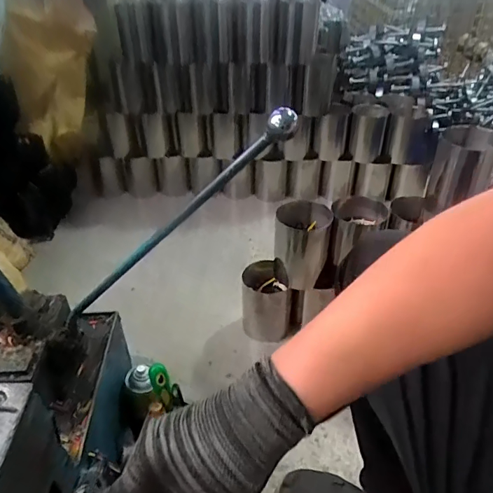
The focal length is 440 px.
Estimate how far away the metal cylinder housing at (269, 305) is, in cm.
105.0
